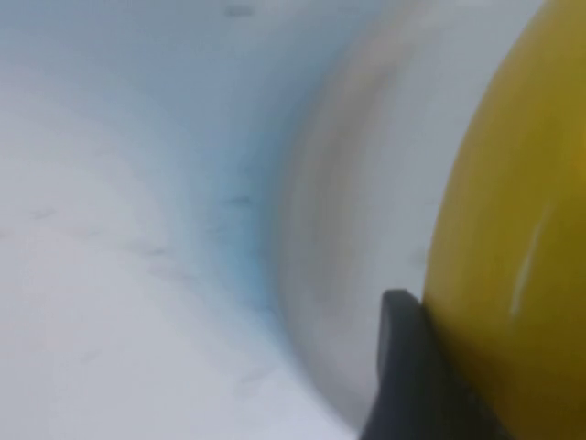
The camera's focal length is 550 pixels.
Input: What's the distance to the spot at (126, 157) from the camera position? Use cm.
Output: Around 20.0 cm.
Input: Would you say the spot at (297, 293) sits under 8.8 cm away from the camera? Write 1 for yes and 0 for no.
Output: 0
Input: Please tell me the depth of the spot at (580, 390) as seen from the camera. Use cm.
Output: Around 8.4 cm.
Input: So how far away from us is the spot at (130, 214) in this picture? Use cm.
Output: Around 20.3 cm.
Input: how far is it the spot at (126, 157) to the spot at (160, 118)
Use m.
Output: Around 0.019 m.
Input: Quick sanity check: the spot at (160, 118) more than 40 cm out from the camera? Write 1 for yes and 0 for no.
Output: 0
